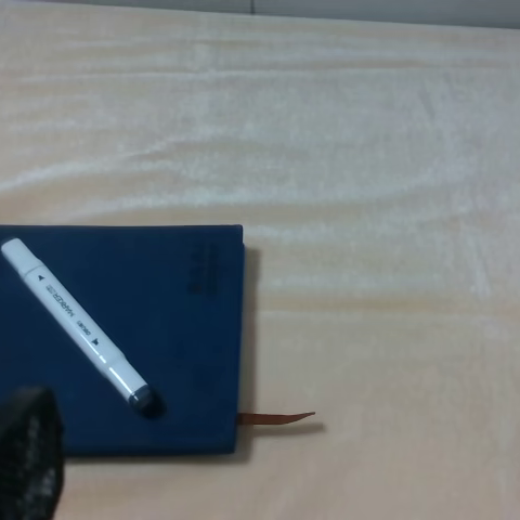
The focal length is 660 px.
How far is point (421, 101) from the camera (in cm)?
56.0
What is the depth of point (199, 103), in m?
0.556
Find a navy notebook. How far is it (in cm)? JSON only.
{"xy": [161, 287], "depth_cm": 41.6}
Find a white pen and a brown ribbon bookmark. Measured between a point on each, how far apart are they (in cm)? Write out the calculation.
White pen: at (65, 309), depth ≈ 38.8 cm
Brown ribbon bookmark: at (246, 419), depth ≈ 37.2 cm
Difference across the image ≈ 12.3 cm
Depth difference = 38.8 − 37.2 = 1.6 cm
Distance = √(difference across the image² + depth difference²) = √(12.3² + 1.6²) = 12.4 cm
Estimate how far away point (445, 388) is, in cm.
39.4
